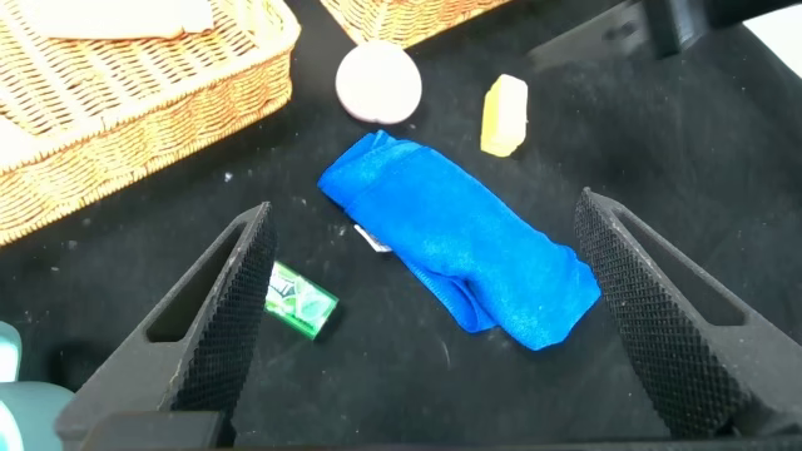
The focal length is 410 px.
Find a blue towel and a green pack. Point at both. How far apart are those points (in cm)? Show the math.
Blue towel: pixel (508, 279), depth ~ 26.1 cm
Green pack: pixel (298, 301), depth ~ 25.7 cm
Difference across the image ~ 13.5 cm
Depth difference = 26.1 - 25.7 = 0.4 cm
Distance = sqrt(difference across the image**2 + depth difference**2) = sqrt(13.5**2 + 0.4**2) = 13.5 cm
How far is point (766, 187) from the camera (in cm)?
44.7
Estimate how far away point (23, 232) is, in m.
0.244
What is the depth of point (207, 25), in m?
0.314
